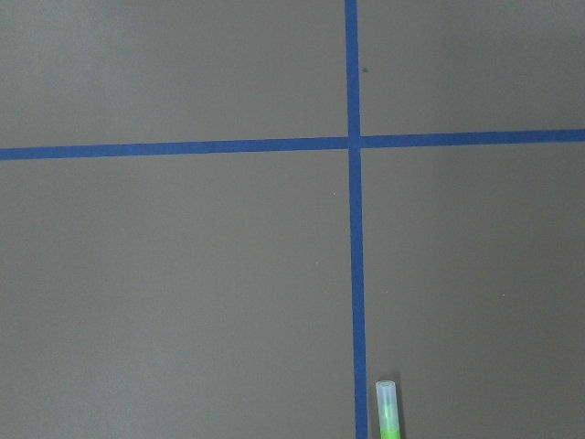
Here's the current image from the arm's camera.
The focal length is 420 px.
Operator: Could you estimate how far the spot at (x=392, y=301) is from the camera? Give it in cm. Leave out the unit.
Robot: 36
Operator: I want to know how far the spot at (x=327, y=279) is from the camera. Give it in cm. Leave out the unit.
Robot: 36
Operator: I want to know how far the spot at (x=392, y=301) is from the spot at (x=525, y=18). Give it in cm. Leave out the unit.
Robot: 26
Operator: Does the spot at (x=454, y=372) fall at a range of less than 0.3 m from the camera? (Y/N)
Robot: N
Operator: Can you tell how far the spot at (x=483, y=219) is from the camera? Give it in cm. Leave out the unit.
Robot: 35
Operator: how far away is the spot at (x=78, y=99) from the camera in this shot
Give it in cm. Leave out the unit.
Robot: 37
